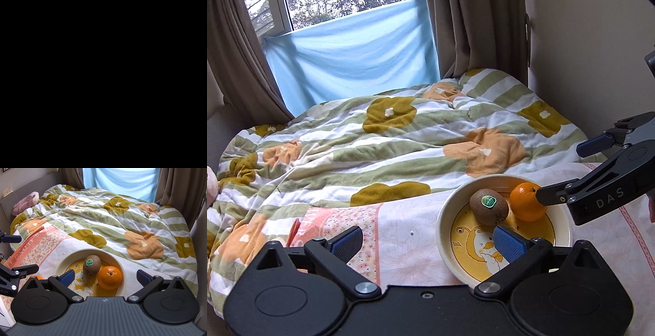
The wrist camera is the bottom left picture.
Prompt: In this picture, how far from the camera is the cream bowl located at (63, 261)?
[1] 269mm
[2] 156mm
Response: [1]

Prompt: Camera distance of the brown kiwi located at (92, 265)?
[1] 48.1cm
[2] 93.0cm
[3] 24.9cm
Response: [3]

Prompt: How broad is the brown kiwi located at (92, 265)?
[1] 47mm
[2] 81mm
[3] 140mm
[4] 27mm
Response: [1]

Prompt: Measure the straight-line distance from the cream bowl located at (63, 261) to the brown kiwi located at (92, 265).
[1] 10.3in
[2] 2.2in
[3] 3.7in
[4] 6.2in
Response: [3]

